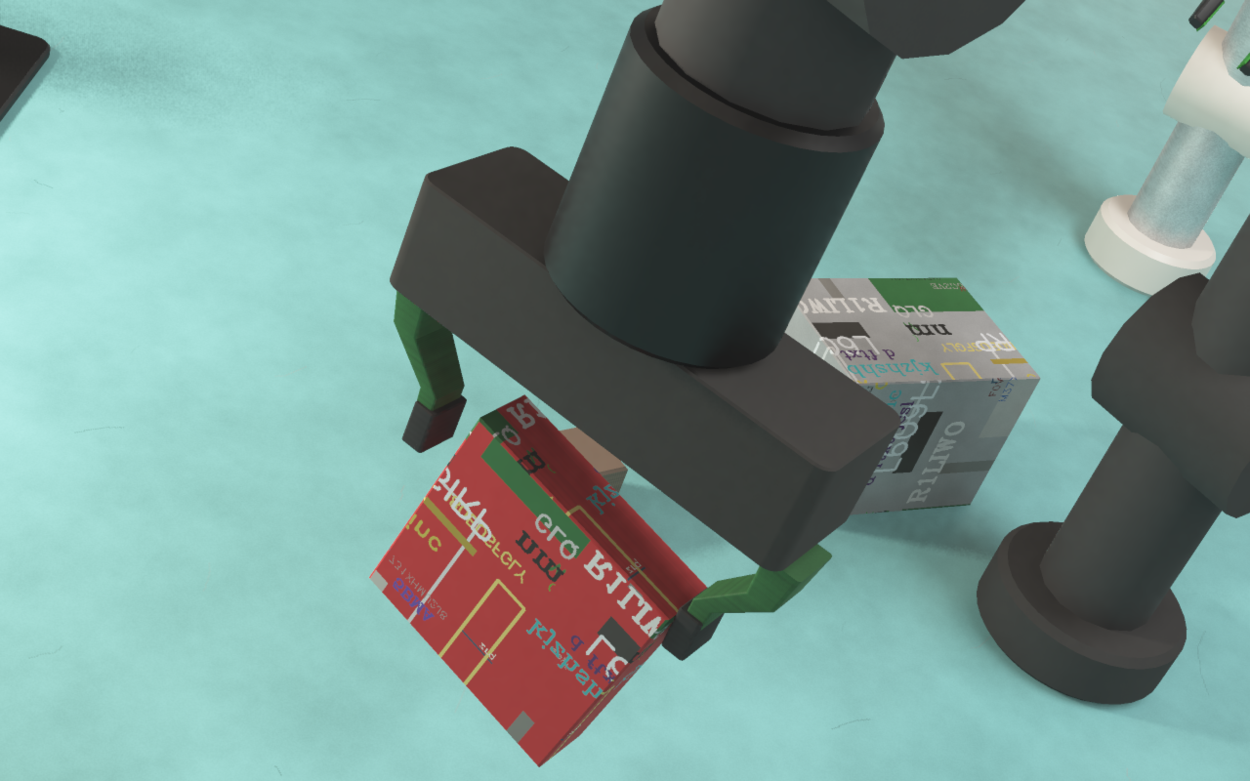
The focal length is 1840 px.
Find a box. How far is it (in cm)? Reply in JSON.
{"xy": [533, 579], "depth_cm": 58.7}
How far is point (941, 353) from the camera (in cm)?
98.7
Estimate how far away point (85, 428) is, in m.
0.88
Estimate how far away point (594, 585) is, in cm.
57.3
